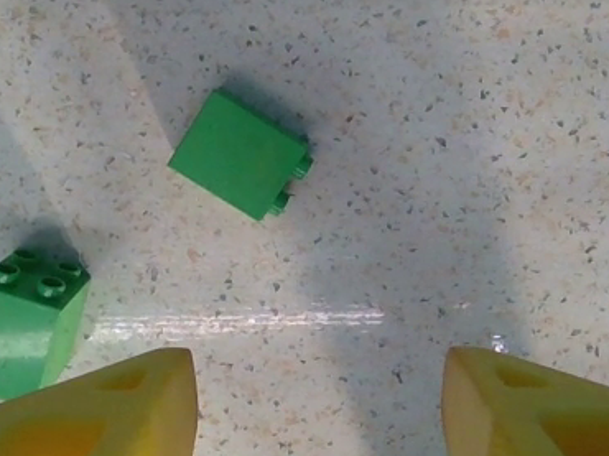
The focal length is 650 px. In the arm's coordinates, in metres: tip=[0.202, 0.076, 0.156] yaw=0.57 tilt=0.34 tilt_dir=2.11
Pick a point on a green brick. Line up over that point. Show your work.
Green brick: at (241, 157)
Where the gripper would land: (312, 187)
Offset right in the picture ≈ -0.025 m
Offset up in the picture ≈ 0.014 m
Picture right, in the arm's axes = (cos(yaw), sin(yaw)) = (cos(0.57), sin(0.57)) = (0.842, 0.540)
Picture up, in the arm's axes = (-sin(yaw), cos(yaw)) = (-0.540, 0.842)
Move = offset right × picture right + offset up × picture up = -0.025 × (0.842, 0.540) + 0.014 × (-0.540, 0.842) = (-0.029, -0.002) m
New position = tip + move = (0.202, 0.076) + (-0.029, -0.002) = (0.173, 0.074) m
Distance to move = √((-0.029)² + (-0.002)²) = 0.029 m
Lined up before moving (within 0.02 m)? 0.029 ≥ 0.02, so no
